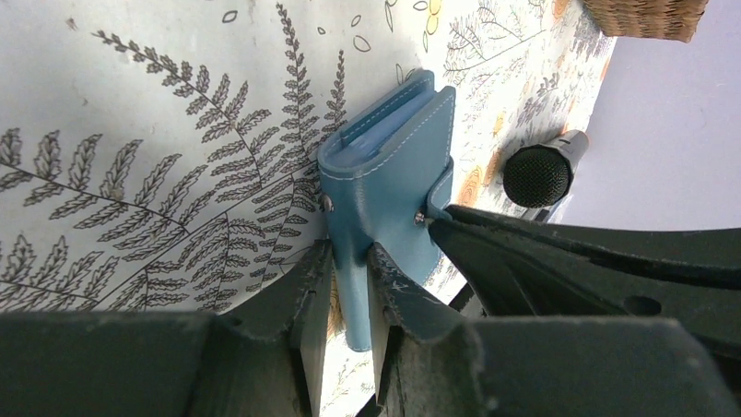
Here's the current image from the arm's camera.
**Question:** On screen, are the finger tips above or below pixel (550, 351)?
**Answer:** above

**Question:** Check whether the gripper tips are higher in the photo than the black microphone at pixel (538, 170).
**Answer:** no

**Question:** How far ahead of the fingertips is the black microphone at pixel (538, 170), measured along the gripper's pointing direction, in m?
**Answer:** 0.120 metres

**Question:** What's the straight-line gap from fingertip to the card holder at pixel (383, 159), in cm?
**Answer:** 4.1 centimetres

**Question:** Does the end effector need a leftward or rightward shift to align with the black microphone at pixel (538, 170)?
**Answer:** right

